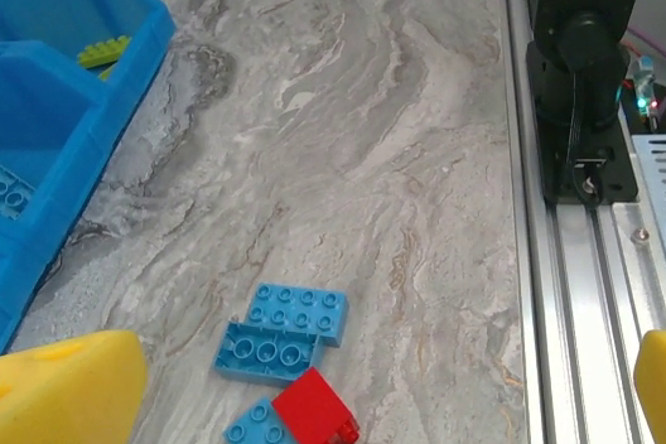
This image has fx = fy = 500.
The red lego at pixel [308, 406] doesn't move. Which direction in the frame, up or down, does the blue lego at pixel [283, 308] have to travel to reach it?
down

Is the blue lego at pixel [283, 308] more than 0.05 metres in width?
no

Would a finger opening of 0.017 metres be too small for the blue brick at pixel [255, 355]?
yes

